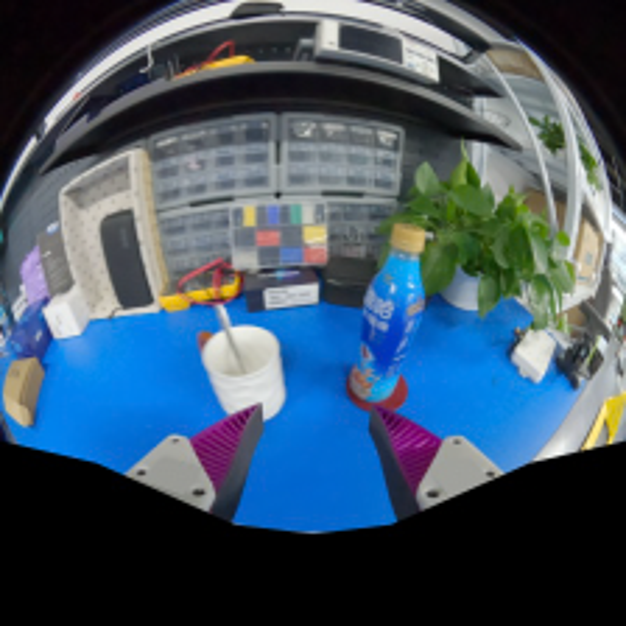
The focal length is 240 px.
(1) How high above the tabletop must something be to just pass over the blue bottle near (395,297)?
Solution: Approx. 0.221 m.
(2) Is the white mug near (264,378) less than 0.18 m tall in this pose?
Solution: Yes.
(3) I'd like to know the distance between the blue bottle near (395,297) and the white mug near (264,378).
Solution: Approx. 0.147 m.
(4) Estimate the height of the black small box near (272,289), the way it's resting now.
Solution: Approx. 0.050 m.
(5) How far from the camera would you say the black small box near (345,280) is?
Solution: Approx. 0.443 m.
